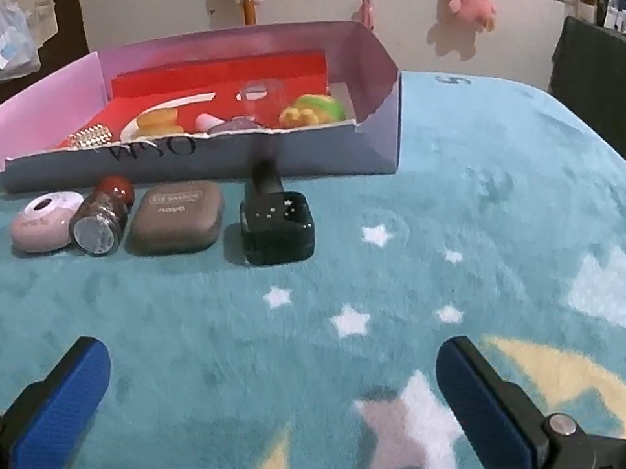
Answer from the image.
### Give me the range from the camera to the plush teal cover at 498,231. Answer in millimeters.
190 mm

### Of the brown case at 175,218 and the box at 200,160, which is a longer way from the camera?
the box

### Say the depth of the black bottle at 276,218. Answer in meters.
0.19 m

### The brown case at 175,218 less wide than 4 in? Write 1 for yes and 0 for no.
1

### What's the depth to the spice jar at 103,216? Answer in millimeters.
197 mm

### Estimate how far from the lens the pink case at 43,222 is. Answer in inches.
8 in

